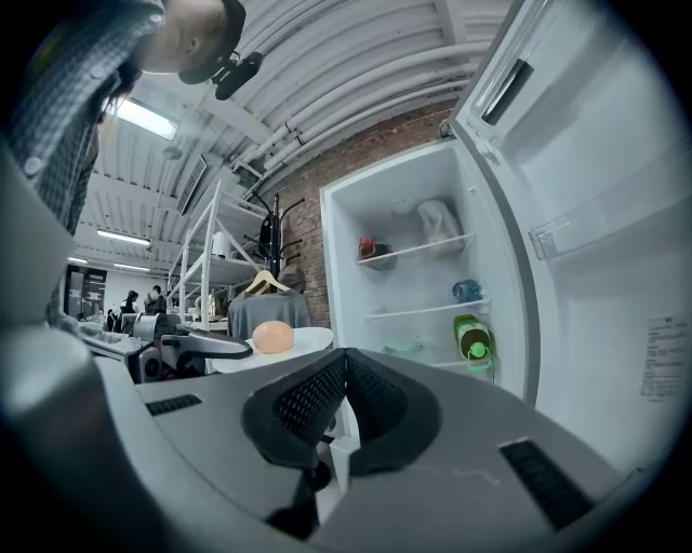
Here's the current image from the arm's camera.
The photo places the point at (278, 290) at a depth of 0.733m.
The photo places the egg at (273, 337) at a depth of 0.180m.
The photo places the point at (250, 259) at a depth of 1.083m.
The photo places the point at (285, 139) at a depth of 1.201m.
